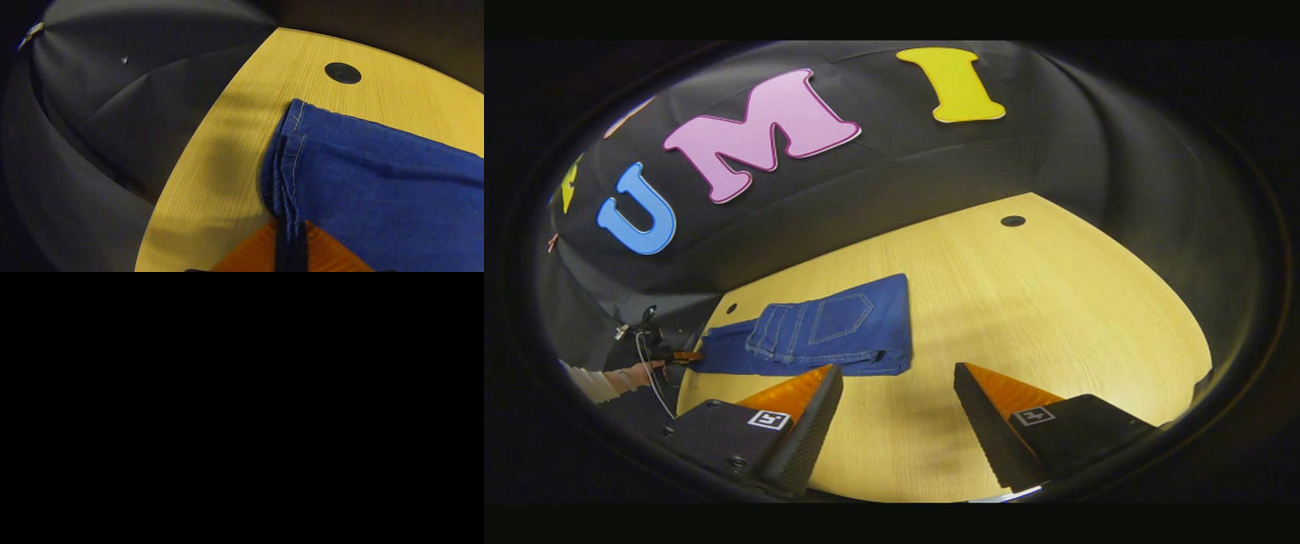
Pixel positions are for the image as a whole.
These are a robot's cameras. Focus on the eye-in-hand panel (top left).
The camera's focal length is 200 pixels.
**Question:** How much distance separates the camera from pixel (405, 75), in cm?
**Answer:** 23.4 cm.

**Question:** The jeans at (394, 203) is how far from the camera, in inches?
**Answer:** 4.9 in.

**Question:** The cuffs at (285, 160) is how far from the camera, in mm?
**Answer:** 168 mm.

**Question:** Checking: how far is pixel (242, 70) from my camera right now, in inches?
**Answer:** 10.4 in.

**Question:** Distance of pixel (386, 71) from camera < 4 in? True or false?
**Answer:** False.

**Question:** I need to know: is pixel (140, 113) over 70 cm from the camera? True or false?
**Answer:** False.

